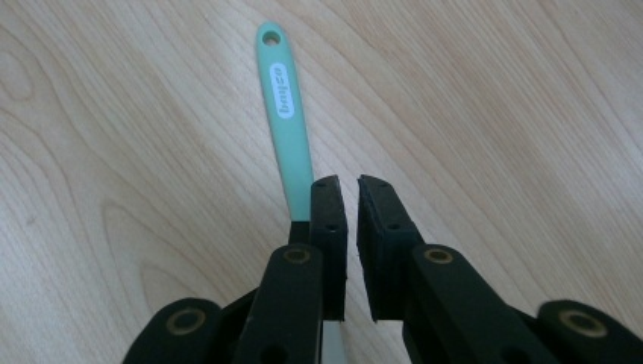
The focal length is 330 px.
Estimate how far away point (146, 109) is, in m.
0.136
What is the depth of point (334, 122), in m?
0.144
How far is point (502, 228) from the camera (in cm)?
14.5
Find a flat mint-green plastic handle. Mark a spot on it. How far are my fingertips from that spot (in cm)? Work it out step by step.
Where the fingertips would meet: pixel (346, 200), depth ≈ 11.2 cm
Flat mint-green plastic handle: pixel (291, 126), depth ≈ 13.7 cm
Forward = object depth - fingertip depth = 13.7 - 11.2 = 2.5 cm
Right of the fingertips ≈ -2.1 cm
Down from the fingertips ≈ -2.9 cm
Distance = sqrt(forward^2 + right^2 + down^2) = sqrt(2.5^2 + (-2.1)^2 + (-2.9)^2) = 4.4 cm
